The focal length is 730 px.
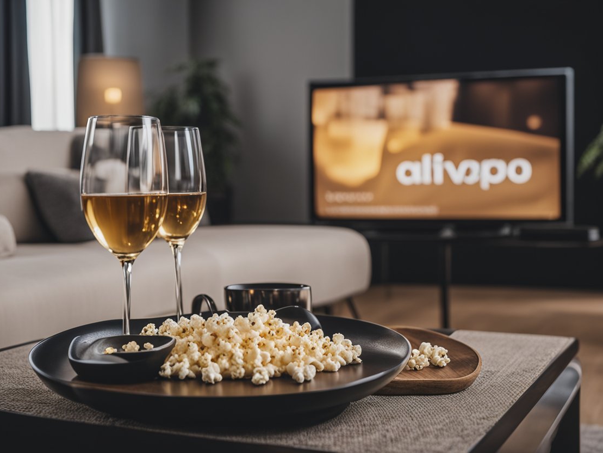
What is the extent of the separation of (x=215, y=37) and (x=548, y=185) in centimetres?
300

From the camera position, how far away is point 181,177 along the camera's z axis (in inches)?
30.8

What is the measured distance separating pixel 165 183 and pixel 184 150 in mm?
124

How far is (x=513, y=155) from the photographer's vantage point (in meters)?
3.51

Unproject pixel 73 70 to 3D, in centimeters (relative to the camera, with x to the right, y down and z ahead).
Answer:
(-135, -93, 436)

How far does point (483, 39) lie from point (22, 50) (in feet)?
9.24

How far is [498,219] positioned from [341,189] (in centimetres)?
81

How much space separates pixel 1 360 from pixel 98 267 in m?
0.94

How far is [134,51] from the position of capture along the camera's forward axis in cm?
494

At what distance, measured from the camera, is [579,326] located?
134 inches

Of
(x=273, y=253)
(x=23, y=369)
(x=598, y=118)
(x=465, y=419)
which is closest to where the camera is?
(x=465, y=419)

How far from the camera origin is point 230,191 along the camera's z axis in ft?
15.6

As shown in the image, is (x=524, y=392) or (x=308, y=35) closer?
(x=524, y=392)

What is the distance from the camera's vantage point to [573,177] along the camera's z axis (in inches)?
178

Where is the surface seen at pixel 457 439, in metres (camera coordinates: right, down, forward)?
(0.12, 0.17, 0.57)

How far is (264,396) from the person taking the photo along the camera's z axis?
0.56 m

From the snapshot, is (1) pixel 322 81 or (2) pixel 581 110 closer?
(1) pixel 322 81

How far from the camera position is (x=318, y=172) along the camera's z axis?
383 centimetres

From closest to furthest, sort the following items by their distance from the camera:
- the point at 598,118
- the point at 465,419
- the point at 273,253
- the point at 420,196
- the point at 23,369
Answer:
the point at 465,419
the point at 23,369
the point at 273,253
the point at 420,196
the point at 598,118

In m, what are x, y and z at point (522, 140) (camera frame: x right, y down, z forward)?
(1.06, -0.41, 3.49)

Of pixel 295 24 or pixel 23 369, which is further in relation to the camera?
pixel 295 24

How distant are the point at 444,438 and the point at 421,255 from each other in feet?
14.7

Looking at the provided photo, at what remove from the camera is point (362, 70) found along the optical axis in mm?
5124
